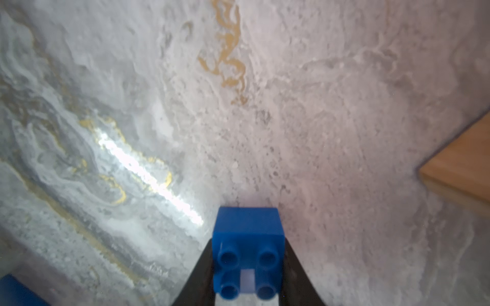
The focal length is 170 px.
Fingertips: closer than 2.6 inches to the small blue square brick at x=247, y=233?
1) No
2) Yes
2
